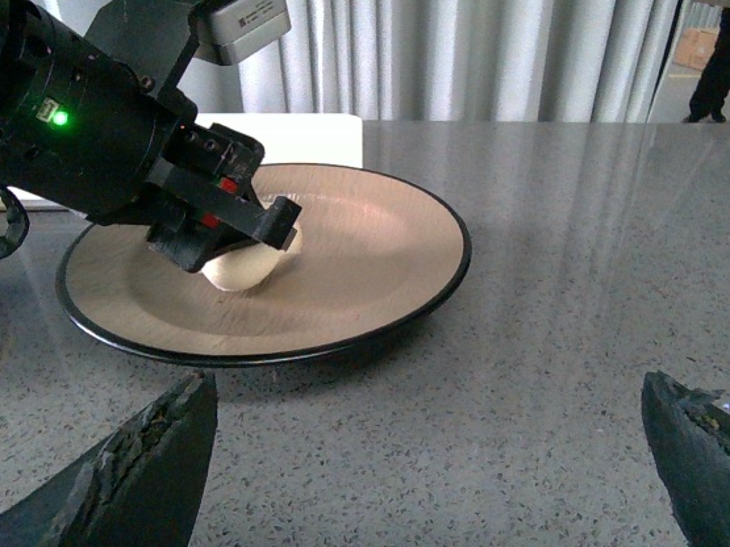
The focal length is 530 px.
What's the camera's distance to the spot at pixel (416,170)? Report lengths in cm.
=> Approx. 54.2cm
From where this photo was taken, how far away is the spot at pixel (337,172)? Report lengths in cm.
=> Approx. 38.8cm
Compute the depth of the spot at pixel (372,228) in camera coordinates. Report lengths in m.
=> Approx. 0.352m
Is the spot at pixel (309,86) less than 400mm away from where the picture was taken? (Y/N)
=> N
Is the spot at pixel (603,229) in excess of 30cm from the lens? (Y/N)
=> Y
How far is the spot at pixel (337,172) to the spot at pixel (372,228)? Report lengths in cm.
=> Approx. 6.2cm
